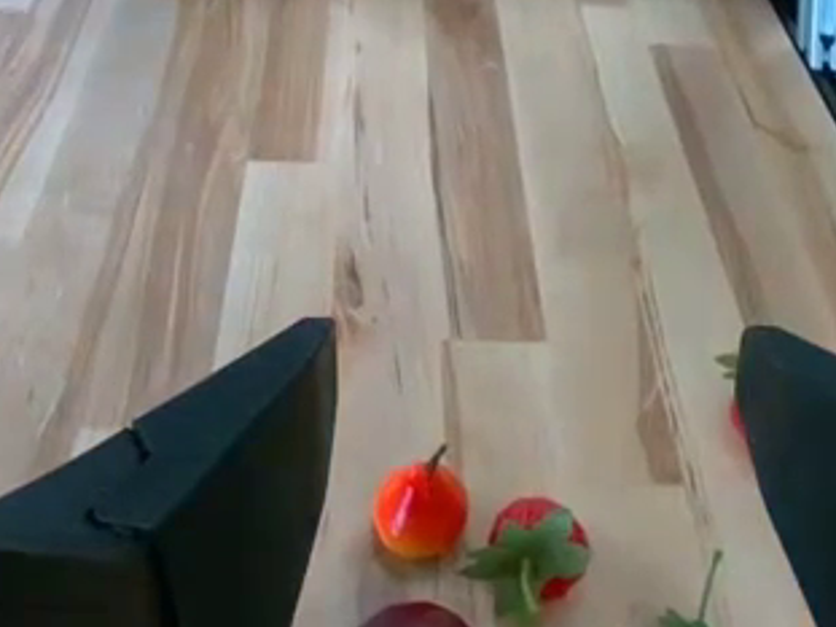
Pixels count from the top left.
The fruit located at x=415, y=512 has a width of 0.032 meters.
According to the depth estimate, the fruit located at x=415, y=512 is 0.286 meters from the camera.
